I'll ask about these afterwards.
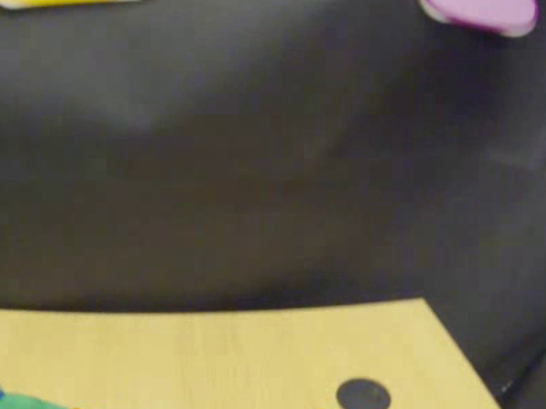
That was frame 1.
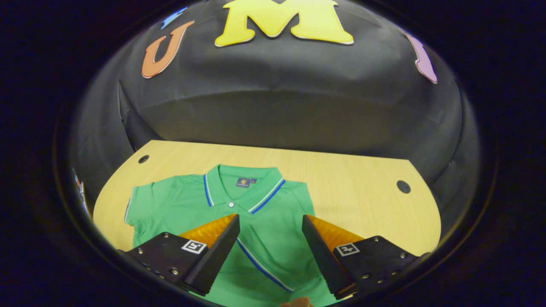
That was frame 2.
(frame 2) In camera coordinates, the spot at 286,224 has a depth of twenty centimetres.
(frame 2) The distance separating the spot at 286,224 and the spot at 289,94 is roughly thirty centimetres.
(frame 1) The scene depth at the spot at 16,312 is forty-one centimetres.
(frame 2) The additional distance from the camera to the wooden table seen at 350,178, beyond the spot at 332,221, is nine centimetres.
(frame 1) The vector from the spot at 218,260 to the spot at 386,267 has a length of nineteen centimetres.
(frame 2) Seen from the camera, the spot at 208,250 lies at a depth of seven centimetres.
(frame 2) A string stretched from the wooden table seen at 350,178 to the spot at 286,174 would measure fifteen centimetres.
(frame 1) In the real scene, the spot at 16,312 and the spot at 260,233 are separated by twenty-eight centimetres, point to point.
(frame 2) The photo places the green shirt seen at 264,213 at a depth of twenty-two centimetres.
